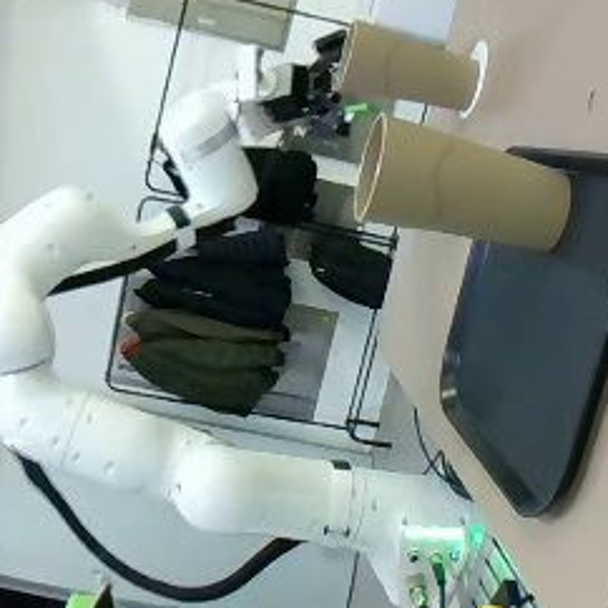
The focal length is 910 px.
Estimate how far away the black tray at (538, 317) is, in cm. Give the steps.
Physical size ≈ 26.5 cm
Edge pixels: (497, 481), (585, 153)
Apparent size = √((585 − 497)² + (481 − 153)²) = 340 px
Distance from the camera = focal length × physical size / apparent size = 910 × 26.5 / 340 = 70.9 cm
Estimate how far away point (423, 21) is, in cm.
411.9
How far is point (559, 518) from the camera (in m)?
0.615
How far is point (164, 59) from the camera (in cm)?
414.5
